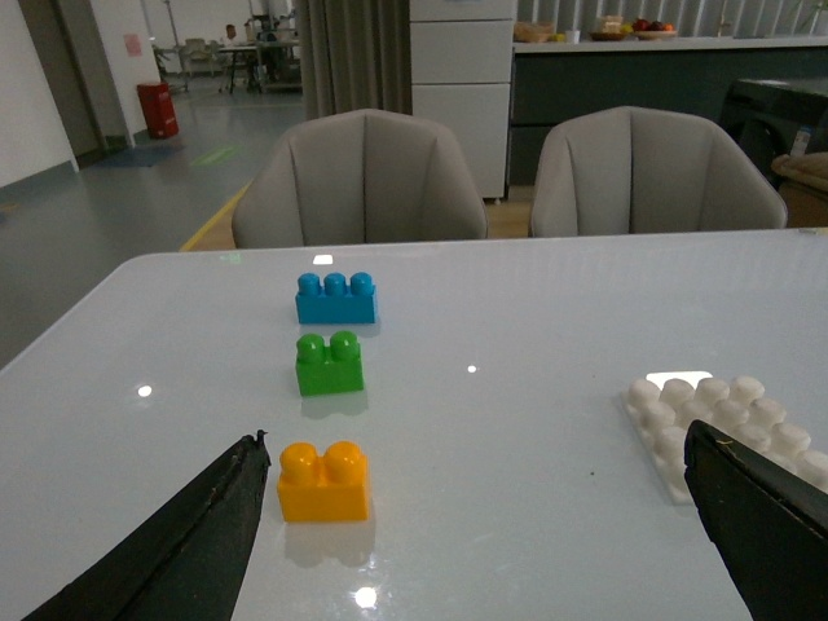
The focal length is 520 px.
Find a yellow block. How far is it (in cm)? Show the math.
Location: (325, 483)
Edges: (278, 481), (369, 481)
Apparent size = 369 - 278 = 91 px
True size ≈ 6.5 cm
Depth = focal length * true size / apparent size = 520 * 6.5 / 91 = 37.1 cm
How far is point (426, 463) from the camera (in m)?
0.438
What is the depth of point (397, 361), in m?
0.573
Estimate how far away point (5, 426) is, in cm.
49.9
